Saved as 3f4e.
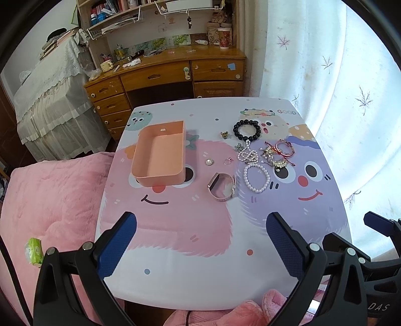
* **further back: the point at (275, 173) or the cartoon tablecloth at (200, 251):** the point at (275, 173)
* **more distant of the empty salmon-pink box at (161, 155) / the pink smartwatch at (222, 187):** the empty salmon-pink box
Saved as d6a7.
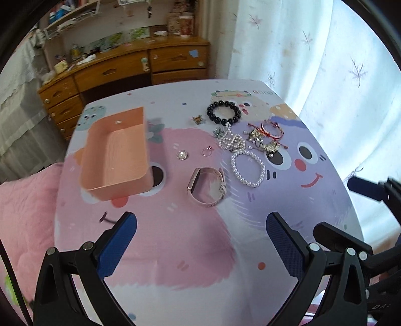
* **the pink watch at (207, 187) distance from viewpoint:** 26 cm
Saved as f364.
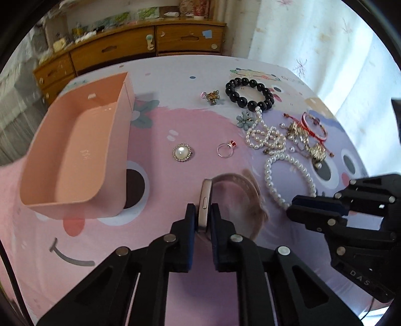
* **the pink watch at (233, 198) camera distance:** 14 cm
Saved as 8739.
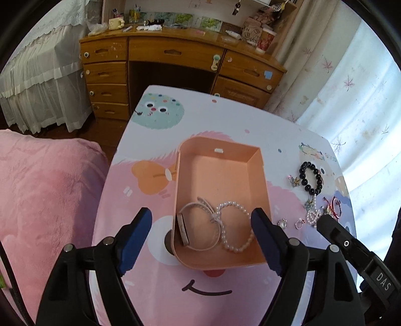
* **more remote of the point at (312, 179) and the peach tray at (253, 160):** the point at (312, 179)
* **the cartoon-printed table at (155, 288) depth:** 15 cm
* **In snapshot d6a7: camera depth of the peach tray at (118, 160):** 27 cm
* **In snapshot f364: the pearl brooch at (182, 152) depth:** 16 cm
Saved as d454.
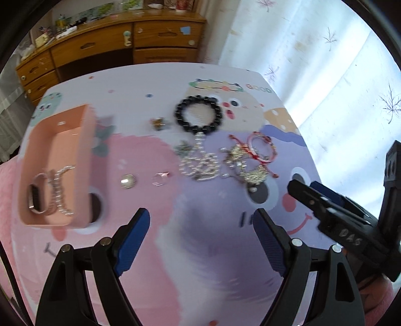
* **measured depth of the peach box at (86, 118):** 17 cm
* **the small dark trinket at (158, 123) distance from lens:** 22 cm
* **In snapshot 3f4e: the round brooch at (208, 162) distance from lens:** 39 cm
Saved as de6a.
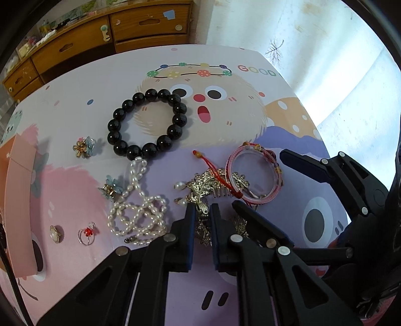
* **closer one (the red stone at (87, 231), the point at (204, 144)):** the red stone at (87, 231)
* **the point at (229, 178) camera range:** 14 cm
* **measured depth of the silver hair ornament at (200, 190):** 13 cm
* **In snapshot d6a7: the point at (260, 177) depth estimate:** 26 cm
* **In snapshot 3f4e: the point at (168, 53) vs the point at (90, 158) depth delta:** 24 cm
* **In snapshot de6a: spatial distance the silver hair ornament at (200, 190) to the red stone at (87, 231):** 11 cm
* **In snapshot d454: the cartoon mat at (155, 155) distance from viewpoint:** 22 cm
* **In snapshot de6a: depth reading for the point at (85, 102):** 16 cm
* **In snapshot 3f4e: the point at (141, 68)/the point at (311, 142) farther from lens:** the point at (141, 68)
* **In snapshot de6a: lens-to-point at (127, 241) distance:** 11 cm
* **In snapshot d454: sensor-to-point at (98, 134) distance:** 21 cm
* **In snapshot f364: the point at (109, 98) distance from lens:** 19 cm
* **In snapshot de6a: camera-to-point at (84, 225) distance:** 11 cm
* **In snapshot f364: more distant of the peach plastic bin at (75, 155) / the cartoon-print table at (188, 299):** the peach plastic bin
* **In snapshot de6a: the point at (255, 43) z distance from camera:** 27 cm
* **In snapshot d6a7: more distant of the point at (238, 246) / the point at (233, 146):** the point at (233, 146)
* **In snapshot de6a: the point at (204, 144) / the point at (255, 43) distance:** 34 cm
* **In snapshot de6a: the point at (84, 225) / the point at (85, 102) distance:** 16 cm
